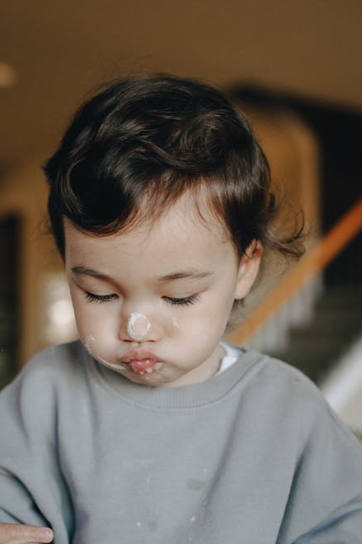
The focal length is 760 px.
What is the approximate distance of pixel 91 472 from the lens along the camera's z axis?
0.66 metres

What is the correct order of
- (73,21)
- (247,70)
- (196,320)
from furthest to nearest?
1. (247,70)
2. (73,21)
3. (196,320)

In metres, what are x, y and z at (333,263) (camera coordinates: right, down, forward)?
(1.21, -0.06, 6.19)

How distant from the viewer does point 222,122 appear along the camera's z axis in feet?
2.18

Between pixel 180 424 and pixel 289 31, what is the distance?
11.8 ft

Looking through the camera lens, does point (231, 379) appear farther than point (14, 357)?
No

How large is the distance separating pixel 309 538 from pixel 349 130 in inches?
275

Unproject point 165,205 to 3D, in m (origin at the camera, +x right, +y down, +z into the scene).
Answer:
(-0.01, -0.05, 0.59)

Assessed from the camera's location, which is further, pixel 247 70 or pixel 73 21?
pixel 247 70

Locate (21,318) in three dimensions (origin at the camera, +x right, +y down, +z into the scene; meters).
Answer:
(-1.41, 0.41, 6.69)

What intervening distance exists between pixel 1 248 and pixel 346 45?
3919 mm

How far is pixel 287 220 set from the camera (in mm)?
806

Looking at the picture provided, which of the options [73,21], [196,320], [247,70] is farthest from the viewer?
[247,70]

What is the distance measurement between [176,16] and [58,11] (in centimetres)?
56

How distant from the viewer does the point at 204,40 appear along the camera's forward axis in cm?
405

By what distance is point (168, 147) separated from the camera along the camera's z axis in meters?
0.62

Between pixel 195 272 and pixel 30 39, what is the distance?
366 cm

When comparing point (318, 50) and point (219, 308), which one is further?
point (318, 50)

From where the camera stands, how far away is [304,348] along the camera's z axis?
18.3ft

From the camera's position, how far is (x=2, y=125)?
554 centimetres

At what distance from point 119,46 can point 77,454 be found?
3.69 meters

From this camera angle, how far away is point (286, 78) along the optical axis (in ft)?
15.3

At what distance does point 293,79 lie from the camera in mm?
4687
